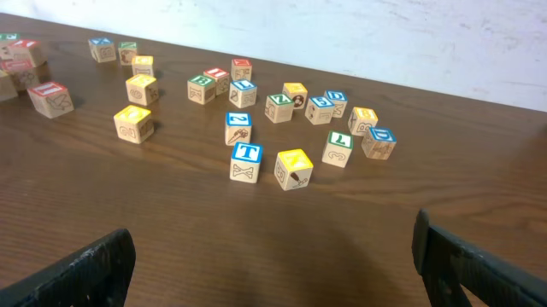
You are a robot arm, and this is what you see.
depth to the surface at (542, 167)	15.7 inches
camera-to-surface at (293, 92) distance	16.2 inches
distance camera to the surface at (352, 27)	20.2 inches
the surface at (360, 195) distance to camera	12.0 inches
